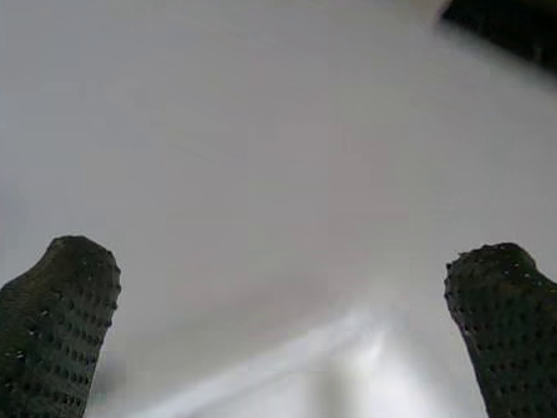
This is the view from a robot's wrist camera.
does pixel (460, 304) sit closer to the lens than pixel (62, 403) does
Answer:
no
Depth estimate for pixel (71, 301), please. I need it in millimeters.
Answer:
~74 mm
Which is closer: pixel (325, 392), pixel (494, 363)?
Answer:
pixel (494, 363)
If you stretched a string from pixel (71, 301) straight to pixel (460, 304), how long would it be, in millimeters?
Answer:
~69 mm
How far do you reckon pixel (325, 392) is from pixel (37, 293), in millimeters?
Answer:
~165 mm
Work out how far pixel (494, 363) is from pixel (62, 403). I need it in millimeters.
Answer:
~68 mm
